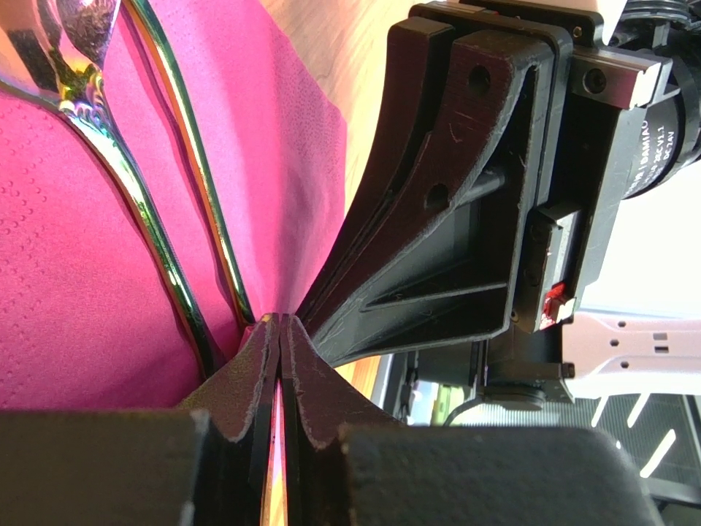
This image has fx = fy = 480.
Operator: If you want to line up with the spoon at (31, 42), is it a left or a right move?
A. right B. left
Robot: B
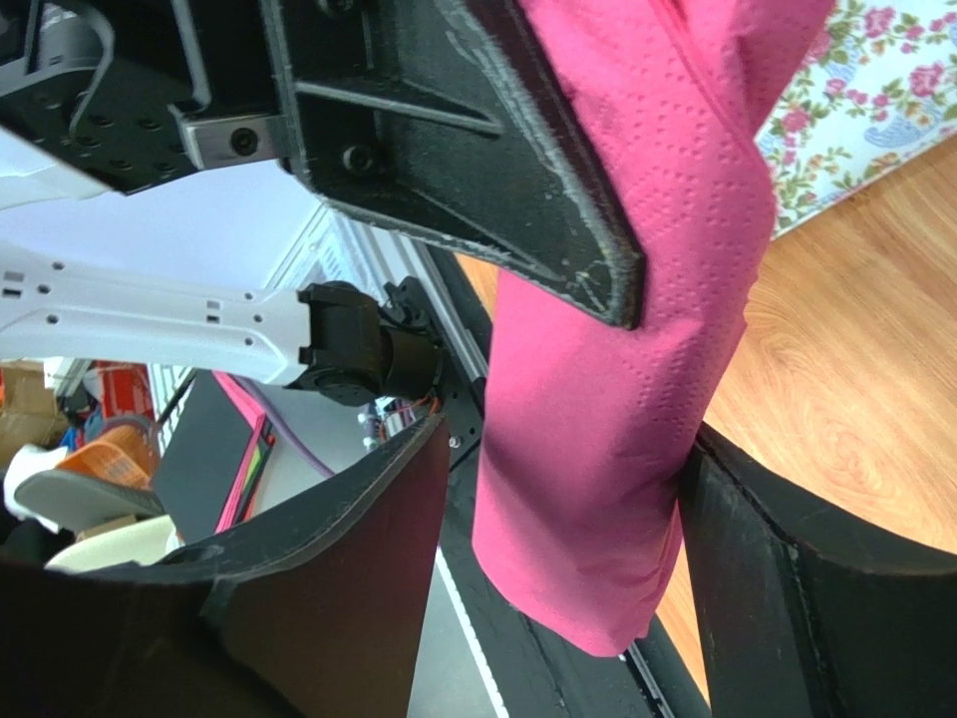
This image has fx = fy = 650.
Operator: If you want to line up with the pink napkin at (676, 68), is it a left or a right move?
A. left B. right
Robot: B
